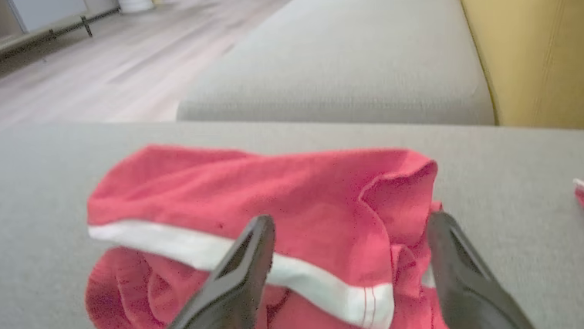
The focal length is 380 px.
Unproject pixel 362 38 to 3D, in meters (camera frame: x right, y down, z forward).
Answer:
(0.142, -0.251, 0.765)

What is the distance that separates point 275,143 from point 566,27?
37.8 cm

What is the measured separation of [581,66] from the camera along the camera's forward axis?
435mm

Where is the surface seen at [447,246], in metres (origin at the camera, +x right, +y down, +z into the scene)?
(0.038, 0.020, 0.088)

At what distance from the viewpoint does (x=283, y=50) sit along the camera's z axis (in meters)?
0.765

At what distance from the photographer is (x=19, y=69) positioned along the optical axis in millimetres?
2402

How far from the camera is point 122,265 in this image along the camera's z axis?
241 mm

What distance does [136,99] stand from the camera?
1726 millimetres

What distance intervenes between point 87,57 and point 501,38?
2411 mm

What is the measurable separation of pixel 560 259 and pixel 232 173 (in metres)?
0.223

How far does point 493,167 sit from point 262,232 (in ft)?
0.992

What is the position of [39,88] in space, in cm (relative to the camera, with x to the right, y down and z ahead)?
(-122.9, -36.8, 205.2)

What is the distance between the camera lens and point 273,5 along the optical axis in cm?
312.5

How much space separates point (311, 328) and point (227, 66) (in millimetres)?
632

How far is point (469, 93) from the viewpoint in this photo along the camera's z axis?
1.916ft

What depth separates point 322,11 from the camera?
100.4 centimetres

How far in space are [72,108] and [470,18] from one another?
1.589 m

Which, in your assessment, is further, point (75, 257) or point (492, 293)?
point (75, 257)

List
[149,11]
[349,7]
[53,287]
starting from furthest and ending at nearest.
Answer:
[149,11]
[349,7]
[53,287]

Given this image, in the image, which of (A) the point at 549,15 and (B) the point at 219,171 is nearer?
(B) the point at 219,171

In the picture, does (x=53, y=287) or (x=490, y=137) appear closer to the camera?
(x=53, y=287)

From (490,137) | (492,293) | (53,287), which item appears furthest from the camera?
(490,137)

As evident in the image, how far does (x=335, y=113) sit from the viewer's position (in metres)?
0.618
